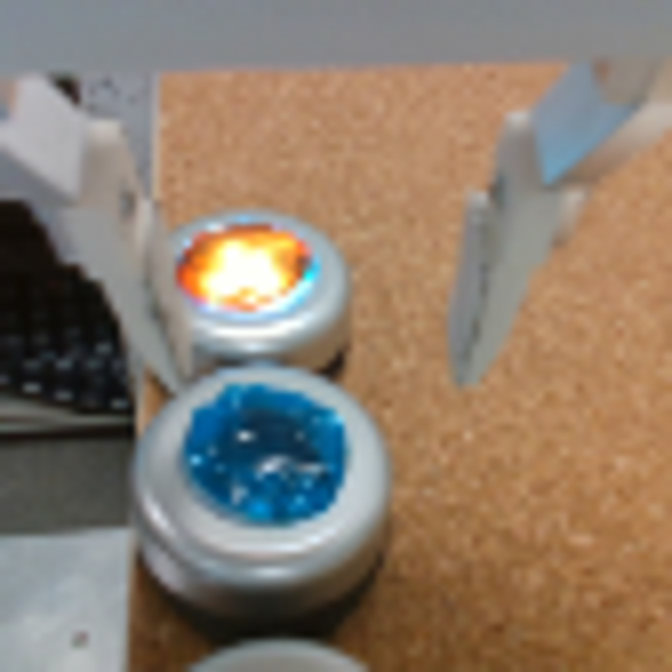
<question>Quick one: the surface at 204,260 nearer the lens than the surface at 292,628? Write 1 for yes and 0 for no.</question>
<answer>0</answer>
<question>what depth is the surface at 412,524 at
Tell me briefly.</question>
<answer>Looks like 10 inches.</answer>
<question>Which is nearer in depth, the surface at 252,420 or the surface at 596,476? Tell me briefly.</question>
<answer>the surface at 252,420</answer>
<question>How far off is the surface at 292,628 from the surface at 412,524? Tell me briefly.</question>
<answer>approx 2 inches</answer>
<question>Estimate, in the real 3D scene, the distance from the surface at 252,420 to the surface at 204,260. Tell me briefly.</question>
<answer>Close to 3 inches.</answer>
